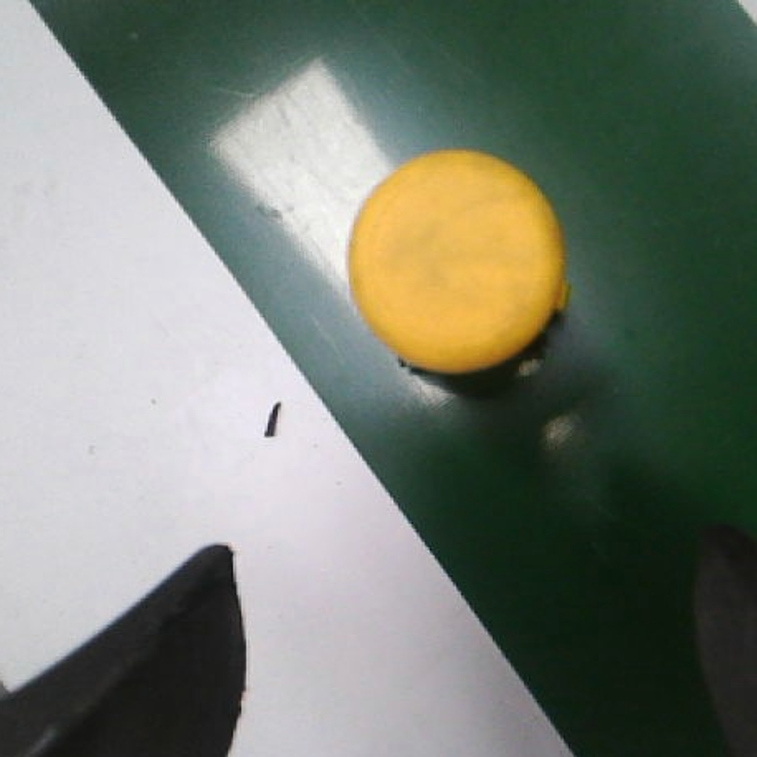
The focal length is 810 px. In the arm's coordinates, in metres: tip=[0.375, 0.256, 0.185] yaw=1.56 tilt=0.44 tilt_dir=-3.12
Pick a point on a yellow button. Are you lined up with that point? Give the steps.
Yellow button: at (457, 252)
Where the gripper would land: (484, 531)
Error right in the image ≈ -0.003 m
Error up in the image ≈ 0.054 m
Image right, in the arm's axes = (cos(yaw), sin(yaw)) = (cos(1.56), sin(1.56)) = (0.011, 1.000)
Image up, in the arm's axes = (-sin(yaw), cos(yaw)) = (-1.000, 0.011)
Move = error right · image right + error up · image up = -0.003 · (0.011, 1.000) + 0.054 · (-1.000, 0.011) = (-0.054, -0.002) m
New position = tip + move = (0.375, 0.256) + (-0.054, -0.002) = (0.321, 0.254) m
Length of the move = √((-0.054)² + (-0.002)²) = 0.054 m
Lined up (within 0.02 m)? 0.054 ≥ 0.02, so no
